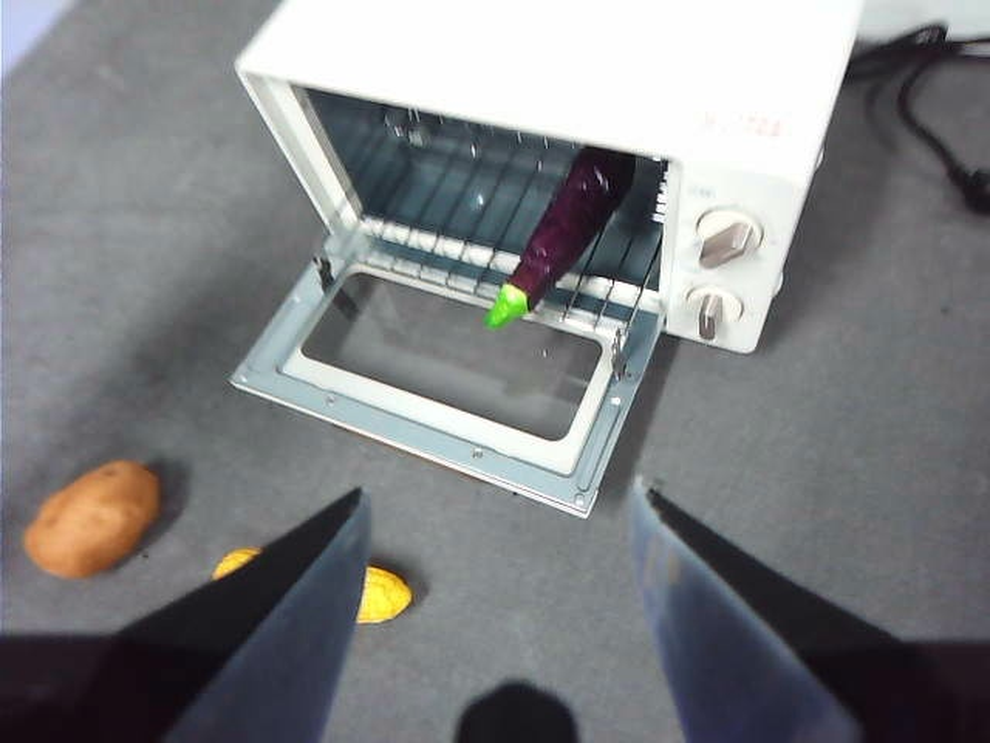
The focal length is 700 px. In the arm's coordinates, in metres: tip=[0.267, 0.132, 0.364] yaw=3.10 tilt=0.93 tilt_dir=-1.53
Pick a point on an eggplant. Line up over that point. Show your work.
Eggplant: at (596, 184)
Going straight down, the gripper lands at: (561, 710)
Error right in the image ≈ 0.036 m
Error up in the image ≈ 0.305 m
Image right, in the arm's axes = (cos(yaw), sin(yaw)) = (cos(3.10), sin(3.10)) = (-0.999, 0.042)
Image up, in the arm's axes = (-sin(yaw), cos(yaw)) = (-0.042, -0.999)
Move = error right × image right + error up × image up = 0.036 × (-0.999, 0.042) + 0.305 × (-0.042, -0.999) = (-0.049, -0.303) m
New position = tip + move = (0.267, 0.132) + (-0.049, -0.303) = (0.218, -0.171) m
Distance to move = √((-0.049)² + (-0.303)²) = 0.307 m
Already lined up (within 0.02 m)? 0.307 ≥ 0.02, so no
